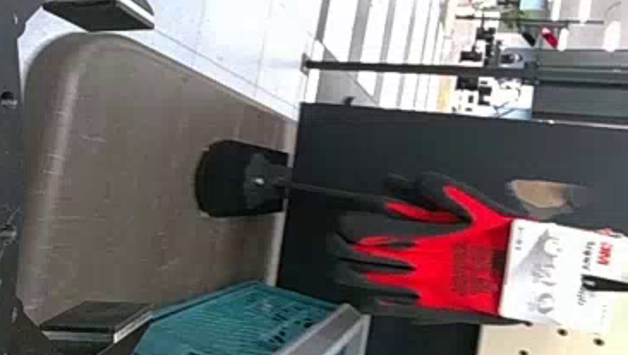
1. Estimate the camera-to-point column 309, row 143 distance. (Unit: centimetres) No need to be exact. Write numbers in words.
fifty centimetres
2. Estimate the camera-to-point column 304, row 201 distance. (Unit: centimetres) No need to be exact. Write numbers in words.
forty-nine centimetres
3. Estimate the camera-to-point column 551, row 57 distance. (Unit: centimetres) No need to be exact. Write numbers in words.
one hundred forty-three centimetres
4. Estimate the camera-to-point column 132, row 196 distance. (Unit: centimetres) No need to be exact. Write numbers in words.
twenty-nine centimetres
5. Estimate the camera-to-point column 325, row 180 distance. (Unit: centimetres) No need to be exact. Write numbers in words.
forty-eight centimetres
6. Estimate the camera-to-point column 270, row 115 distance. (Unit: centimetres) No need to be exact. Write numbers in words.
forty-five centimetres
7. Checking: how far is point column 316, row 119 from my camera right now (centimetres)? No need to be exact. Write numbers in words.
fifty centimetres
